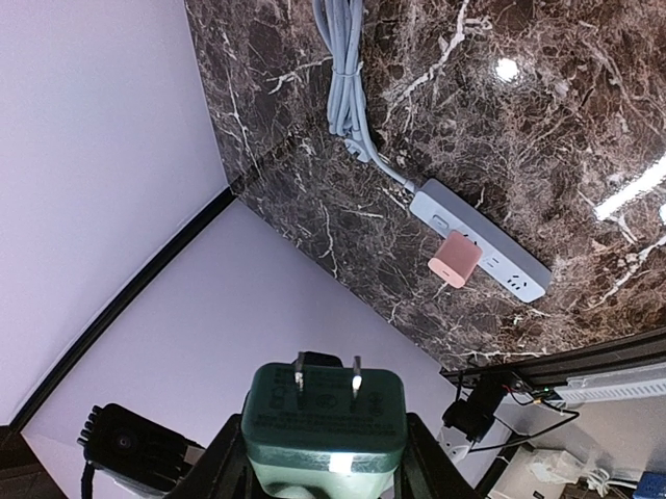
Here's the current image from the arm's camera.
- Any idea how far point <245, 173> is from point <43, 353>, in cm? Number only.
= 66.8
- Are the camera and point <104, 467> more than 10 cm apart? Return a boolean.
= True
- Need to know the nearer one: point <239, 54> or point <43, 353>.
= point <239, 54>
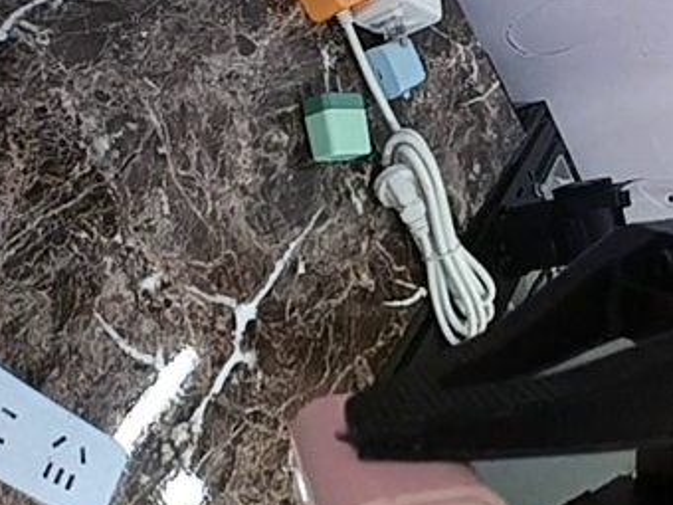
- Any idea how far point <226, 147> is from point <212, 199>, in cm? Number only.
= 3.6
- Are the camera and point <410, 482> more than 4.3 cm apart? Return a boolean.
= True
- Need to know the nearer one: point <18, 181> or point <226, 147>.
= point <18, 181>
